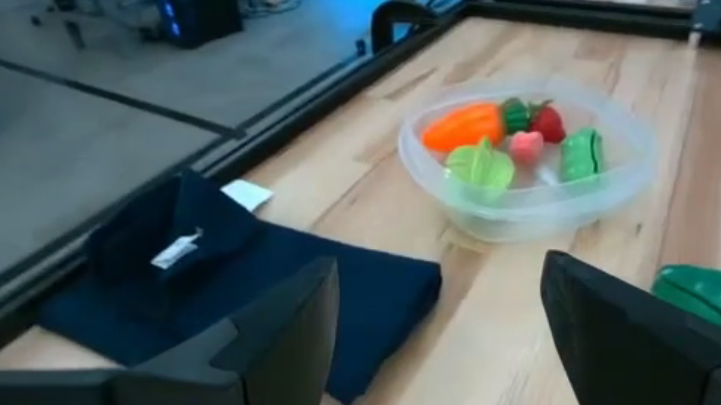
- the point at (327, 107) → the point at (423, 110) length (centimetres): 12.7
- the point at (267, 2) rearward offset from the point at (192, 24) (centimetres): 65.4
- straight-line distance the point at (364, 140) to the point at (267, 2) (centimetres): 373.8
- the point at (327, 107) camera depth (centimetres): 49.9
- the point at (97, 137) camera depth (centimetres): 230.1
